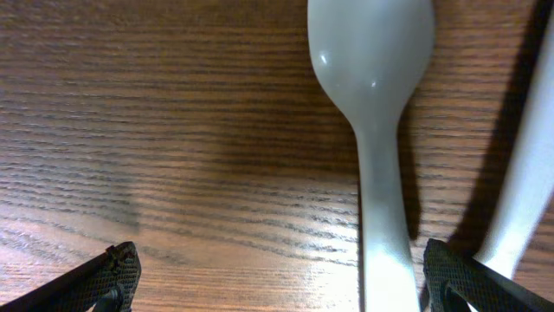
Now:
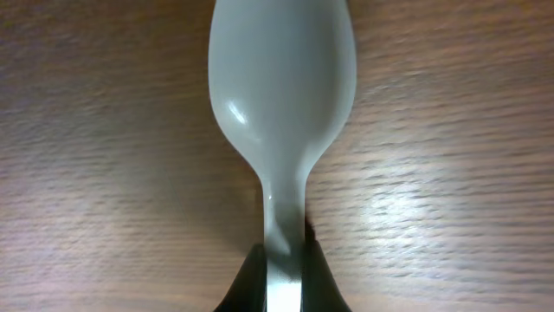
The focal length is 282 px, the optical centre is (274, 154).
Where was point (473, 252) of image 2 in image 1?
[321, 200]
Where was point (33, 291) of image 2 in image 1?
out of view
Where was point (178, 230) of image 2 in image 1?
[37, 140]
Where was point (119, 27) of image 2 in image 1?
out of view
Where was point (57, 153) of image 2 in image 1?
out of view
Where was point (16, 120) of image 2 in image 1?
out of view
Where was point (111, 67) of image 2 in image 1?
out of view
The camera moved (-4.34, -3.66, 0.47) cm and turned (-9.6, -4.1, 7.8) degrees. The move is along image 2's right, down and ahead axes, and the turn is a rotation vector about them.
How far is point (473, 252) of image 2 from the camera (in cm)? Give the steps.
Match in image 1: (321, 200)
Lens distortion: small
Without the rotation = (321, 200) rotated by (9.6, 4.1, -7.8) degrees = (344, 145)
Parallax in x = 344 - 473 = -129 px
Pixels from centre = 344 - 274 = 70 px
Depth = (focal length * move right - pixels from centre * move ahead) / parallax = (282 * (-4.34) - 70 * 0.47) / (-129) = (-1223.88 - 32.9) / (-129) = -1256.78 / (-129) = 9.7 cm
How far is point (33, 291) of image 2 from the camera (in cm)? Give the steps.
Match in image 1: out of view, so can't triangulate
Depth by eye ≈ 11.5 cm
